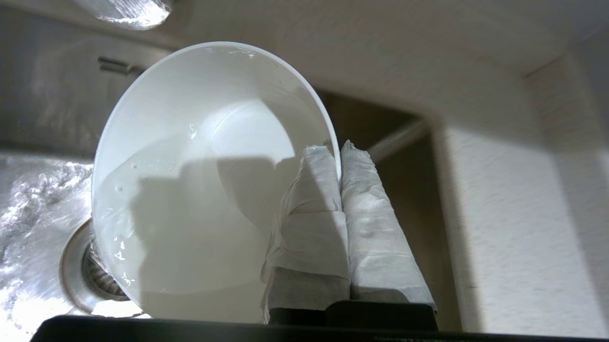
Prompt: what depth is point (77, 178) at
A: 0.239 metres
B: 0.341 metres
Response: B: 0.341 metres

Prompt: What's the range from the camera to point (84, 195)?
A: 0.157 metres
B: 0.337 metres
Response: B: 0.337 metres

Prompt: Give me the depth of point (70, 202).
A: 0.329 metres
B: 1.250 metres
C: 0.641 metres
Response: A: 0.329 metres

Prompt: Give the 3D distance separating point (84, 195) and point (70, 202). (Unit: metres)
Response: 0.015 metres.

